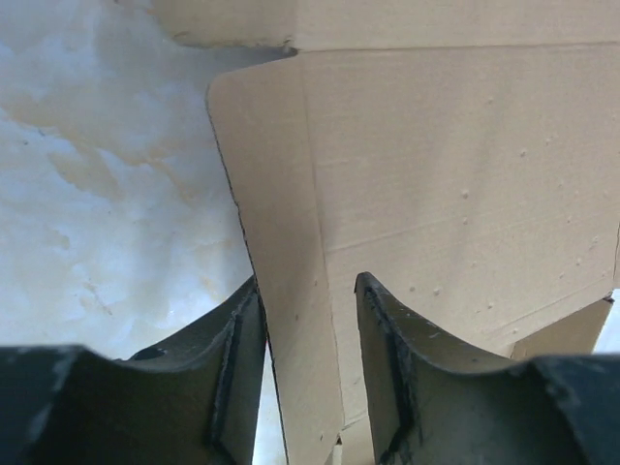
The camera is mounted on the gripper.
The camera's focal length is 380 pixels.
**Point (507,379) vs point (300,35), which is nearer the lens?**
point (507,379)

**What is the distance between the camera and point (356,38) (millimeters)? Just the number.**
159

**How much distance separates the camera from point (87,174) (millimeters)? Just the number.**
147

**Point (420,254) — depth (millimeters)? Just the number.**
213

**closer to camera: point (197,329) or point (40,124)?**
point (197,329)

